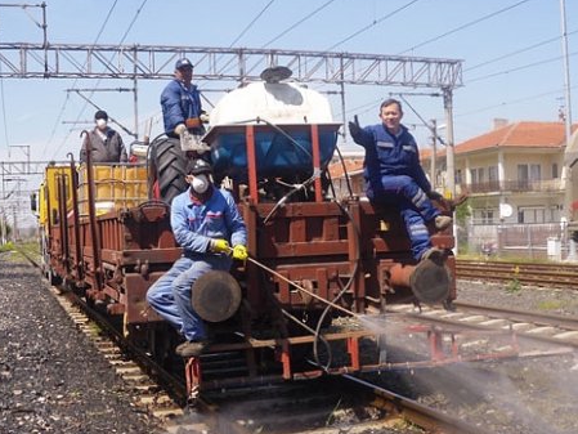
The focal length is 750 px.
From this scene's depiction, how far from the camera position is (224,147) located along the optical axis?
6559 mm

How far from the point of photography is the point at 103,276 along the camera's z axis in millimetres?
7841

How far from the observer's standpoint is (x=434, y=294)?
237 inches

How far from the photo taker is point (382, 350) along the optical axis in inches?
247

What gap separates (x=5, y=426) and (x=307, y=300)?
274cm

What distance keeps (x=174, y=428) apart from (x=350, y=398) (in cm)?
161

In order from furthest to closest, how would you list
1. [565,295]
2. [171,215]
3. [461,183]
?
[461,183], [565,295], [171,215]

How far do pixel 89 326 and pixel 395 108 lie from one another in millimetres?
7739

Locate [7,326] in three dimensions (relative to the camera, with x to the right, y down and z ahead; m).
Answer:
(-4.89, 1.90, 12.85)

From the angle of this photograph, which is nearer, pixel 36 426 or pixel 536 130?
pixel 36 426

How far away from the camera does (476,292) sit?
15.6 metres

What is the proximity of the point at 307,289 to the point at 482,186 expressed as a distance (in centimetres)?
4827

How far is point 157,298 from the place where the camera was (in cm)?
578

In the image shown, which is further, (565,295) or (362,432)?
(565,295)

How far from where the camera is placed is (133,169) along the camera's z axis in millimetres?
9837

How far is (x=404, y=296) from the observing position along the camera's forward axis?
6.50m

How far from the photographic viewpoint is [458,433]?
524 cm

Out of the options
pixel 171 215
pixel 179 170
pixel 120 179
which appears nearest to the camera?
pixel 171 215

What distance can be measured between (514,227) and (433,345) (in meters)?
25.1

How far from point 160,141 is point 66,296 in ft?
37.9

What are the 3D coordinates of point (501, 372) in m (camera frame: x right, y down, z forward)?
(2.09, 1.53, 7.44)

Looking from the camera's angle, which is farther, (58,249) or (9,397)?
(58,249)

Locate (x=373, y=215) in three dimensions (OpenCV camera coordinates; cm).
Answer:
(74, -1, 652)
